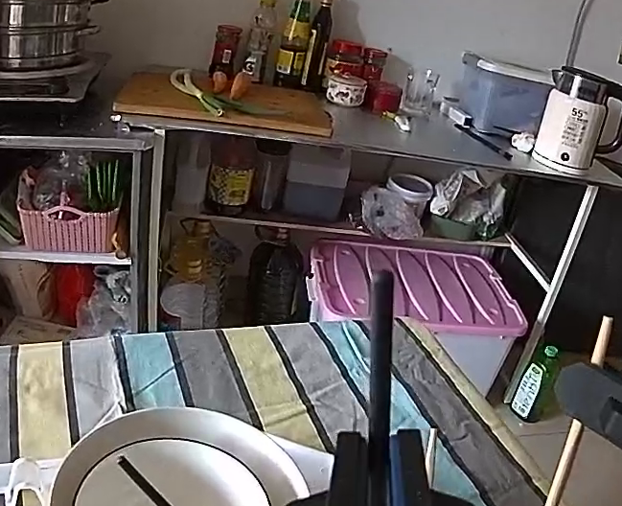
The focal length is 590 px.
From where this photo was taken, how far away is the spot at column 254, row 432? In meters, please. Return JSON. Answer: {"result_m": 0.36}
How much distance separates the camera from the spot at column 225, row 246? In meters, please. Return JSON. Answer: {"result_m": 1.63}
What's the depth of the spot at column 469, row 36 in this frame? In meters, please. Return JSON. Answer: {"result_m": 1.53}
The spot at column 589, row 451 — depth? In meters, please. Return JSON. Answer: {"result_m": 1.47}
Let me know the depth of the spot at column 541, row 402. In meters, please. Return JSON. Answer: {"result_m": 1.54}
Where along the depth axis is the spot at column 220, row 143, counting from the camera? In meters, please. Return JSON. Answer: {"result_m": 1.45}
